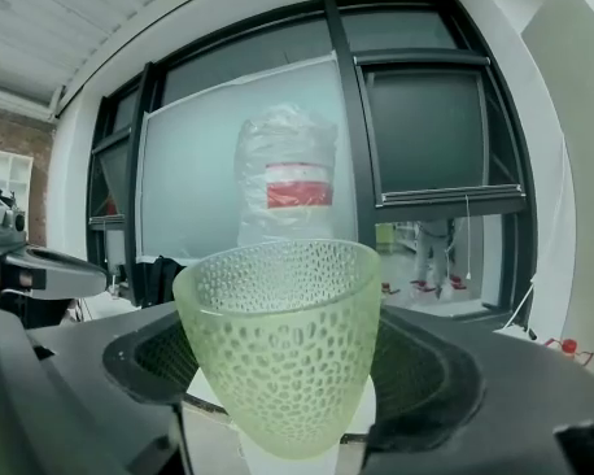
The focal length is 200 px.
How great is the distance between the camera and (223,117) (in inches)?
43.04

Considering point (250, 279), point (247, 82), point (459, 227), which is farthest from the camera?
point (459, 227)

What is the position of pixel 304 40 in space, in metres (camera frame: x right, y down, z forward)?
(0.073, -1.377, 0.993)

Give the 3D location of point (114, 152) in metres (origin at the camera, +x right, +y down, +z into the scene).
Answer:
(-1.852, -0.811, 1.414)

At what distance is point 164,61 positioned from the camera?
117.8cm

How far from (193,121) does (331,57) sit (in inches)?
40.56

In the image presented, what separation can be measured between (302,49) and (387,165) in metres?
1.00

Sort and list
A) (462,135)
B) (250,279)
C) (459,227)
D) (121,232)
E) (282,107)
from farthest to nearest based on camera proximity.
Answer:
(121,232) > (459,227) > (462,135) > (282,107) > (250,279)

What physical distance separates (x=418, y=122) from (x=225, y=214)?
1.27 m

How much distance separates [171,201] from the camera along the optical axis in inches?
49.27

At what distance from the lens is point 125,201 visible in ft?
4.10

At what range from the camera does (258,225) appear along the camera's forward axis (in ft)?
1.41

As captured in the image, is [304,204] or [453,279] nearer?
[304,204]

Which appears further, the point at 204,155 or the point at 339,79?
the point at 204,155

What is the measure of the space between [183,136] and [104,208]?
4.652ft

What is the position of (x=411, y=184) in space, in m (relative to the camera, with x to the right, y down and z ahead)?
(0.628, -0.271, 0.968)

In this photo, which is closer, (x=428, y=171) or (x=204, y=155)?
(x=428, y=171)

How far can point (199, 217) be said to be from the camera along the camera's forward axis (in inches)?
47.35

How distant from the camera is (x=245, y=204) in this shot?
0.45m

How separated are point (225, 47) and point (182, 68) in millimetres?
482

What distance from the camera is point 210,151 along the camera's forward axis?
1139 mm

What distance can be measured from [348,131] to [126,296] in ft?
7.09

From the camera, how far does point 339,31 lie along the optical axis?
77.8 cm
